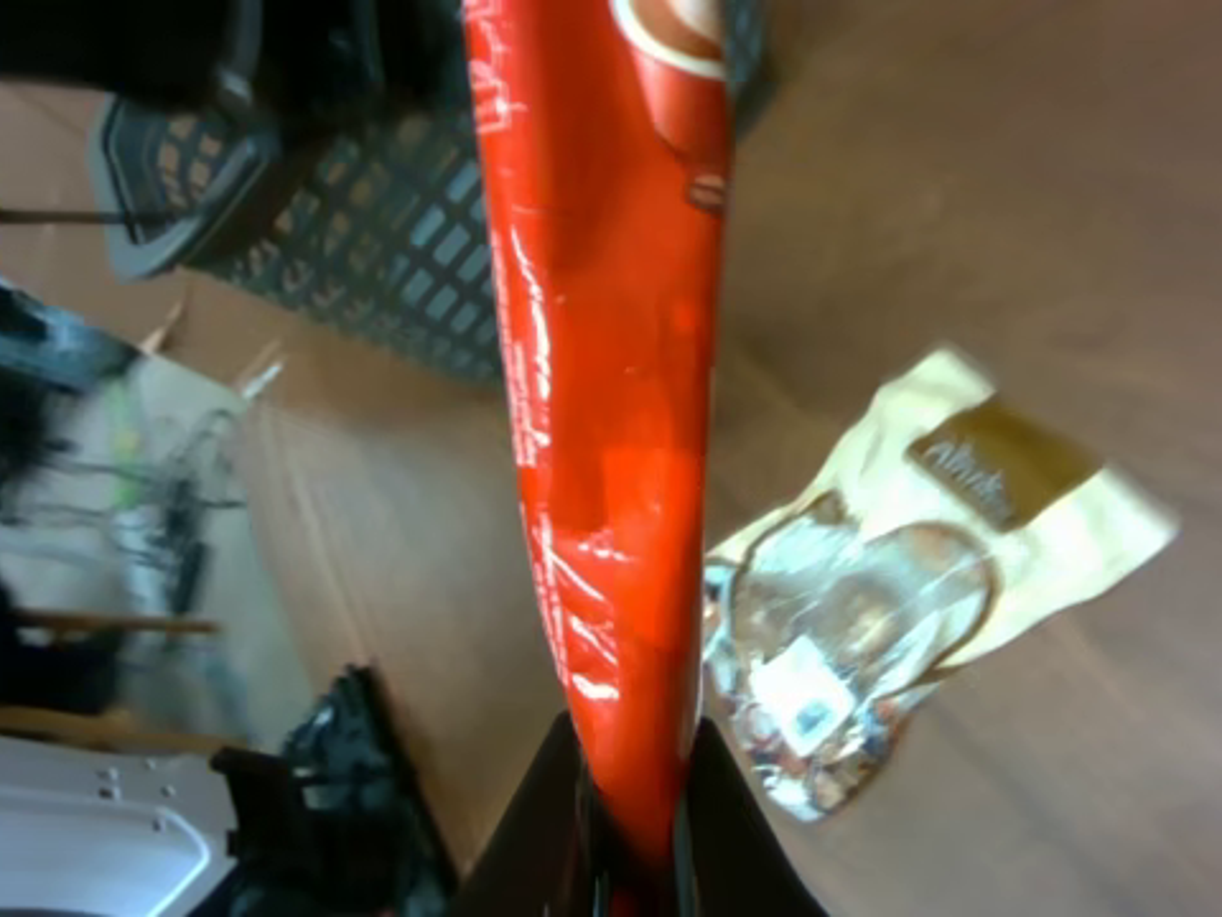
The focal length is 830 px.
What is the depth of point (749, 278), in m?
0.569
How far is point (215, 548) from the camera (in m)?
2.579
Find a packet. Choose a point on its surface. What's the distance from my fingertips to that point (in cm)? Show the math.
Where the fingertips would meet: pixel (645, 758), depth: about 9.5 cm
Packet: pixel (963, 526), depth: about 40.1 cm
Forward = object depth - fingertip depth = 40.1 - 9.5 = 30.6 cm
Right of the fingertips: about 15.4 cm
Down from the fingertips: about 0.0 cm
Straight-line distance = sqrt(forward^2 + right^2 + down^2) = sqrt(30.6^2 + 15.4^2 + 0.0^2) = 34.3 cm
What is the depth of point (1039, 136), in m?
0.486
